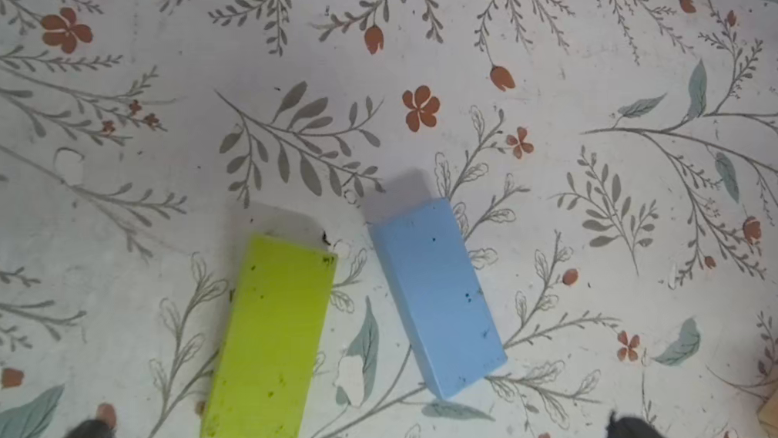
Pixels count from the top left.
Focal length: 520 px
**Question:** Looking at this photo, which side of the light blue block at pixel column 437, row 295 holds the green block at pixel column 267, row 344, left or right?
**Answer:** left

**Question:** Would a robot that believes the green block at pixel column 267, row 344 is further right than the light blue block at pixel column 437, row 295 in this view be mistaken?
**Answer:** yes

